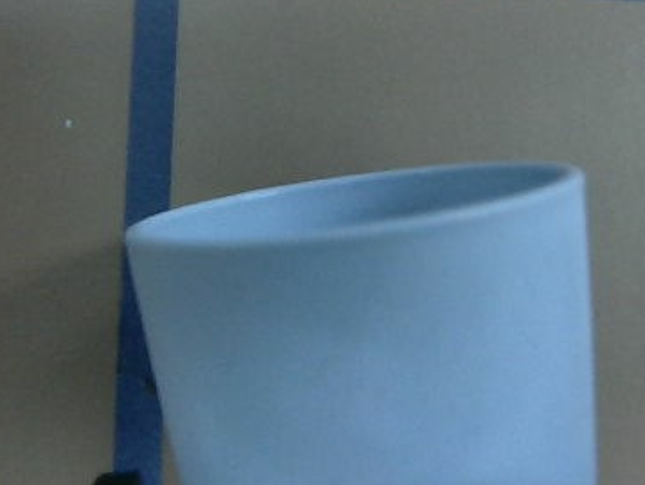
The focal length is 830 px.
Let me check the distance from point (153, 473) to point (354, 167). (in millimeters) Number only. -> 81
Locate the cup with one point. (Use "null" if it's out of view.) -> (372, 385)
